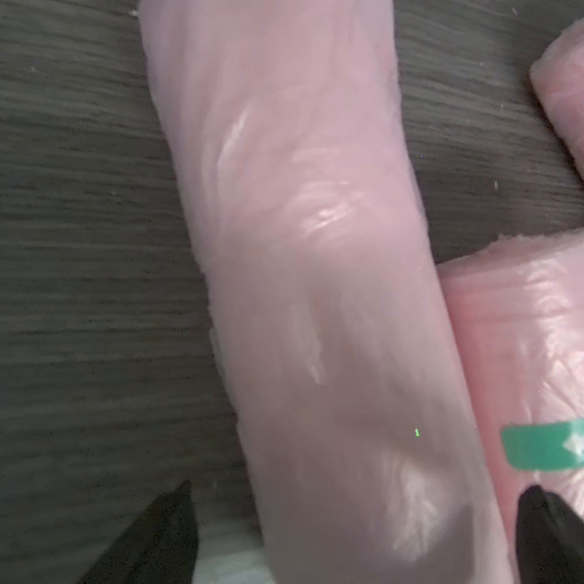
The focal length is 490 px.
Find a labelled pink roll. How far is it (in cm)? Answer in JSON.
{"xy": [268, 0], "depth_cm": 8.9}
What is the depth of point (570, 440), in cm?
10.7
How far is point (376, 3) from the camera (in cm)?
9.7
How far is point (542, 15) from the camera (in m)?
0.181
